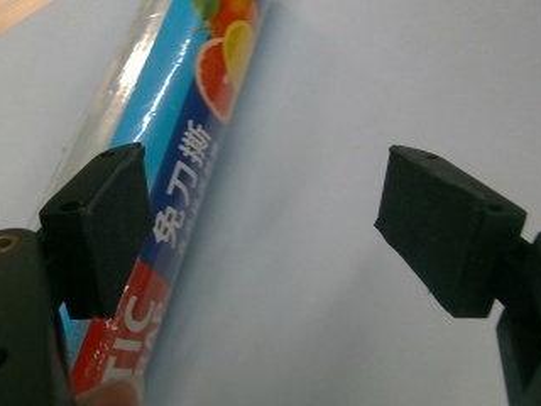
Is the point at 24,17 at less than 0.36 m from the camera?

yes

depth from camera for the point at 323,254
Roughly is fine.

0.19 m

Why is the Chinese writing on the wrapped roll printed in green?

The Chinese writing on the roll is actually white, not green.

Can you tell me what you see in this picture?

I see a plastic-wrapped roll with a blue and red label showing fruit and Chinese text, lying on a pale surface between my black gripper fingers.

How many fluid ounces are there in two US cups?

Two US cups hold 16 US fluid ounces.

What's the distance from my viewpoint to the point at 523,192? Roughly is fine.

0.21 m

Tell me how far it is between the point at 87,367 and the blue roll at pixel 174,159. Roughly is fine.

0.07 m

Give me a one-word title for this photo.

Roll

